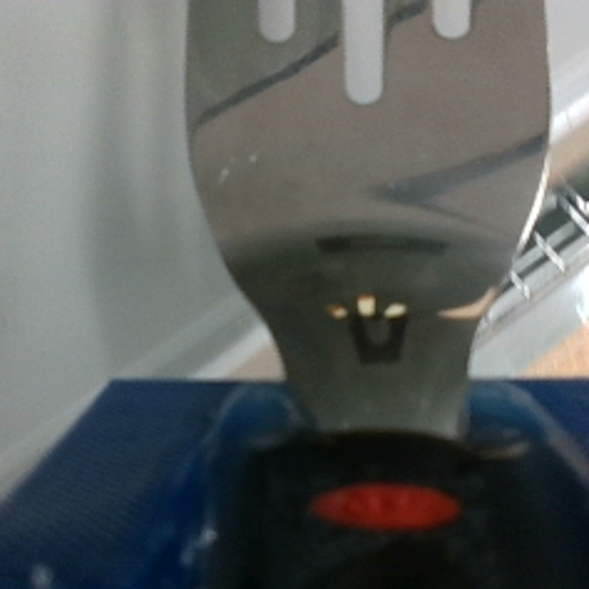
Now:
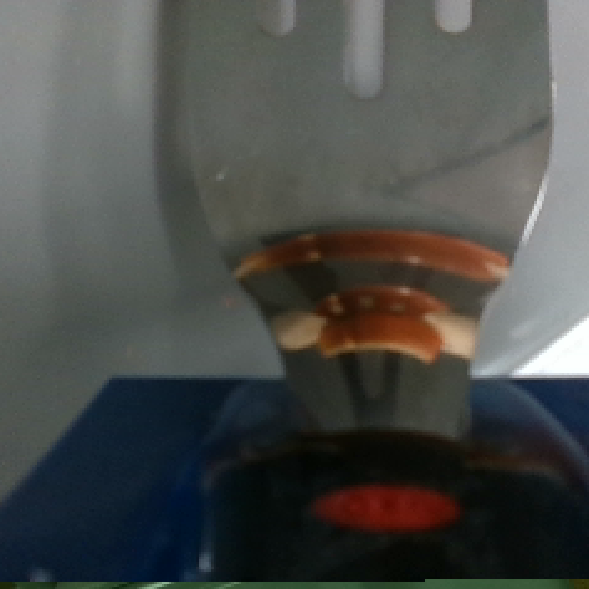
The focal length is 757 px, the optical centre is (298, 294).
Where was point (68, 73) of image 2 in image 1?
out of view
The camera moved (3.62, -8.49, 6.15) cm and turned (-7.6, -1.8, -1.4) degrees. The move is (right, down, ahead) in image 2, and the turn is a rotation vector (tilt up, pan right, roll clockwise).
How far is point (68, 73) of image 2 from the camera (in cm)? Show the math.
In image 1: out of view, so can't triangulate
Depth ≈ 11.3 cm
